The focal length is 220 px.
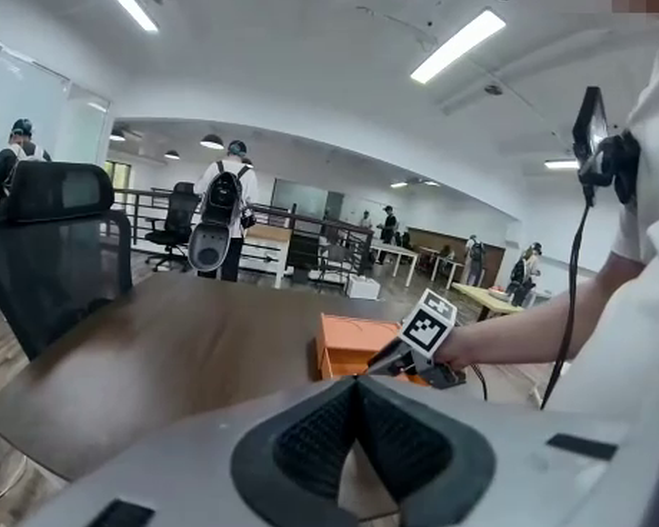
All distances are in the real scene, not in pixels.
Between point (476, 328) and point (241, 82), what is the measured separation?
396.5 cm

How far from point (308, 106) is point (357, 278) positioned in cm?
272.8

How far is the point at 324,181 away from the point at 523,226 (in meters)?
4.69

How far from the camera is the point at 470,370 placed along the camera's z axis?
55.4 cm

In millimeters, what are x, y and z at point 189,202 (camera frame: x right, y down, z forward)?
(-1932, -845, 2695)

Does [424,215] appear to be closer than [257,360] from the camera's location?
No

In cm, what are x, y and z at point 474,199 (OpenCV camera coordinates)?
(288.6, -131.2, 370.3)

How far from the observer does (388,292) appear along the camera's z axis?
3.66m

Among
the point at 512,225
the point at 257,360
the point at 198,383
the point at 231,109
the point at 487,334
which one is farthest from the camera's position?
the point at 512,225

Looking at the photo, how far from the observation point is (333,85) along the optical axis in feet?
9.17

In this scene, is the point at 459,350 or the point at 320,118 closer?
the point at 459,350

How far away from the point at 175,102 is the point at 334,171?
336.7 centimetres

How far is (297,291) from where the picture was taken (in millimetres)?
918

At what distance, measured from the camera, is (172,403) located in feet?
0.97

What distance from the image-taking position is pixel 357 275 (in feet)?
11.30

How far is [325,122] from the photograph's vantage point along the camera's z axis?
9.787 ft

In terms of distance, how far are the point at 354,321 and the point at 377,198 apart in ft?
15.65

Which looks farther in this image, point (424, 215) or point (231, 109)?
point (424, 215)

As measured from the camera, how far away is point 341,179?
15.826ft

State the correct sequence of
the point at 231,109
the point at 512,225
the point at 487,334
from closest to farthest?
the point at 487,334 < the point at 231,109 < the point at 512,225

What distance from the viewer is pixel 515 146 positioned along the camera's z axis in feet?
9.65

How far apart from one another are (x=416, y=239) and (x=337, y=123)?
3337mm

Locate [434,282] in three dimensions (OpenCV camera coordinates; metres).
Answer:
(2.528, 0.459, 4.817)
